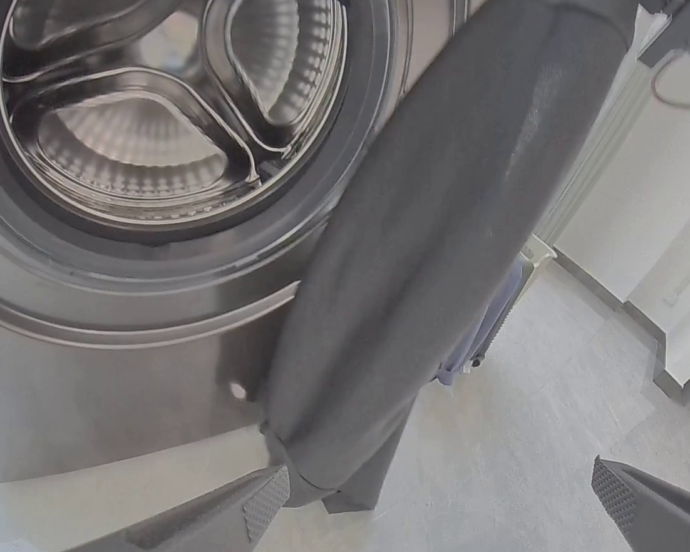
Report the depth value at the spot at [425, 514]. Give it in centimetres.
44.3 cm

How far does the camera sit from the spot at [206, 359]? Give it in centimetres.
35.5 cm

Need depth of the spot at [175, 458] from the camera. Give it in centimetres.
42.3 cm

Please estimate how far the spot at [287, 219] lies from the spot at [206, 359]. Give it in centimetres.
18.2 cm

Camera distance of the spot at [338, 537]? Give it in centimetres.
38.9 cm

